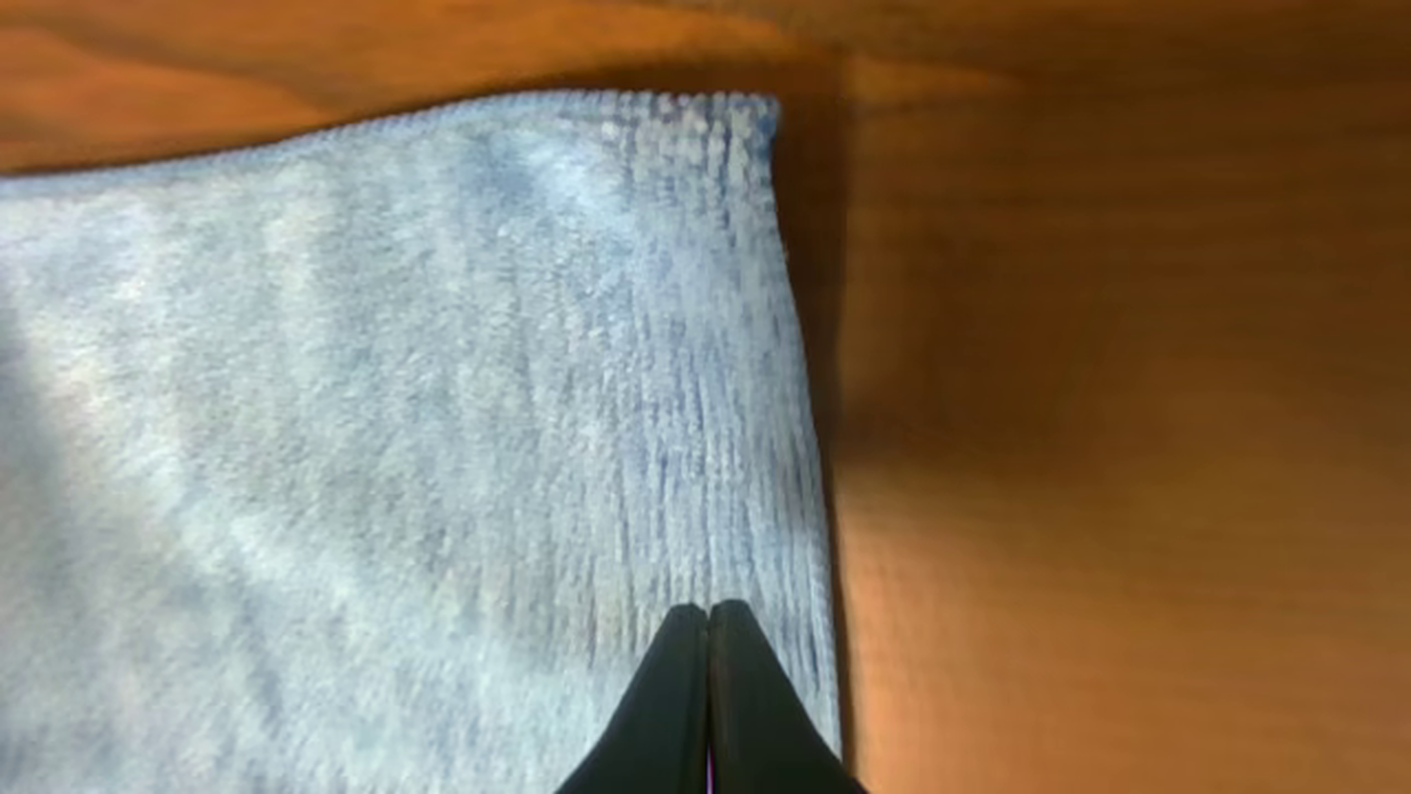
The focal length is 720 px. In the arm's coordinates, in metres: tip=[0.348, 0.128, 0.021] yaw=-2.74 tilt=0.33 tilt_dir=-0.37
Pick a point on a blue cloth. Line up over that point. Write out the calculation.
Blue cloth: pixel (408, 428)
Going straight down, the gripper lands at: (730, 584)
Gap right in the image ≈ -0.058 m
Gap up in the image ≈ 0.021 m
Image right, in the arm's axes = (cos(yaw), sin(yaw)) = (cos(-2.74), sin(-2.74)) = (-0.920, -0.391)
Image up, in the arm's axes = (-sin(yaw), cos(yaw)) = (0.391, -0.920)
Move = gap right × image right + gap up × image up = -0.058 × (-0.920, -0.391) + 0.021 × (0.391, -0.920) = (0.062, 0.003) m
Goal = tip + move = (0.348, 0.128) + (0.062, 0.003) = (0.410, 0.131) m
Distance to move = √(0.062² + 0.003²) = 0.062 m
Already lined up (within 0.02 m)? 0.062 ≥ 0.02, so no
